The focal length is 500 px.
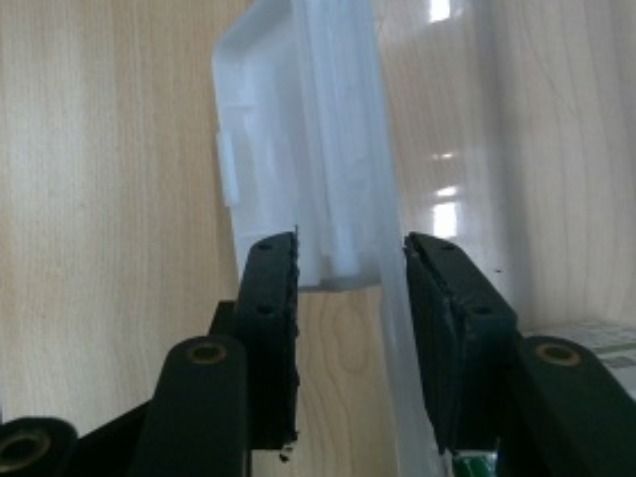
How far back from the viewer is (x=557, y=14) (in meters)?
0.183

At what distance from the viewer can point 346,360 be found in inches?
6.99

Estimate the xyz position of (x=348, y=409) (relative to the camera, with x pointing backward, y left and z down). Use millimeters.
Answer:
(-177, -11, 62)

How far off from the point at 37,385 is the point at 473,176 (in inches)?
6.93

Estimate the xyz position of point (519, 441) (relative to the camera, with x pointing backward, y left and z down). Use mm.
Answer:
(-66, -27, 27)

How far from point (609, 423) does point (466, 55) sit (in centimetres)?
15.4

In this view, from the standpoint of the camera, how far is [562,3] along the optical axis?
0.183m

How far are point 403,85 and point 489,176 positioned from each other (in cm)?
4.6

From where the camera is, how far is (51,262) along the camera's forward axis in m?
0.179

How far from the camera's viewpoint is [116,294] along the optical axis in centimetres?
17.8

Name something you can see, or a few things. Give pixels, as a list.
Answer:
- white latch [305,141]

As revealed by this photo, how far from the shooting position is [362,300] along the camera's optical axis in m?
0.178

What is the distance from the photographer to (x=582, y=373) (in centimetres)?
6.7

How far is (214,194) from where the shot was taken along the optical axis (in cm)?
18.0

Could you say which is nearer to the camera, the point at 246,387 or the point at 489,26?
the point at 246,387

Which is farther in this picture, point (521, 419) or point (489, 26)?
point (489, 26)

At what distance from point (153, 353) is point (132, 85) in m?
0.099

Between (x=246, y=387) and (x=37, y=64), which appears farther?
(x=37, y=64)
